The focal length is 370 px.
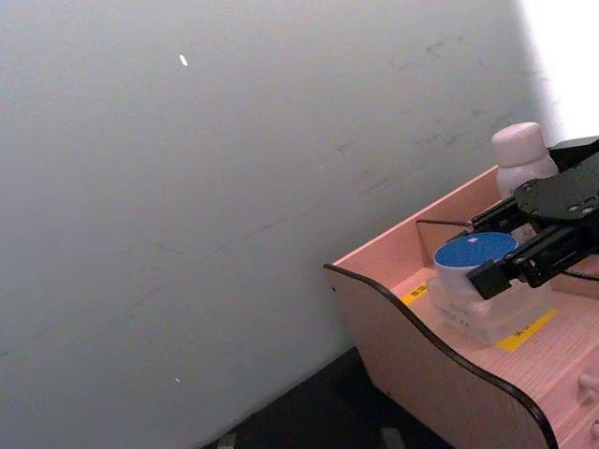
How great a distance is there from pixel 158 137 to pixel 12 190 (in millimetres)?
129

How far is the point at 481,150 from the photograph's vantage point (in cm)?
45.9

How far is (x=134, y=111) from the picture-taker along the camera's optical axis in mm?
328

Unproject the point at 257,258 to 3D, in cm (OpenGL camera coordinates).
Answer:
(-4.6, -4.3, -39.7)

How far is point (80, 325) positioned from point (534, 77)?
590mm

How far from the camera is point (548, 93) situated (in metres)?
0.472

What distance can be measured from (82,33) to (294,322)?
34.8 cm

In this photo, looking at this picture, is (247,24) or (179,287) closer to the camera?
(247,24)

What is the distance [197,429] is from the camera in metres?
0.419

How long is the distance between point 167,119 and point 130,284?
16.4 centimetres

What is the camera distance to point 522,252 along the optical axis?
189 mm

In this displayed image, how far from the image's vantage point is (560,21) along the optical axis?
0.453m

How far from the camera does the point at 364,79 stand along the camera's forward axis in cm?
39.0

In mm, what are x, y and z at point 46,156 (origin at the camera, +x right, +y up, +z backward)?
(-219, 54, -314)

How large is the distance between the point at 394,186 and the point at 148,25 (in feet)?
0.974

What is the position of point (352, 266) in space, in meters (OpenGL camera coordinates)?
(0.049, -0.045, -0.351)

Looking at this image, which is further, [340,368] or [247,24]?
[340,368]

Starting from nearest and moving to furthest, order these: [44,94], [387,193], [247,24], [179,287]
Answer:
1. [44,94]
2. [247,24]
3. [179,287]
4. [387,193]

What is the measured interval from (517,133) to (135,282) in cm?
37.0

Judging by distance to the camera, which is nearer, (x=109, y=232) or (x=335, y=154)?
(x=109, y=232)

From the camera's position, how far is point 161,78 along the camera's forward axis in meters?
0.329

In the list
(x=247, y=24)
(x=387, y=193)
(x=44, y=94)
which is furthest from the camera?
(x=387, y=193)

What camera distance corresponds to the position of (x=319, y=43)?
1.203 ft
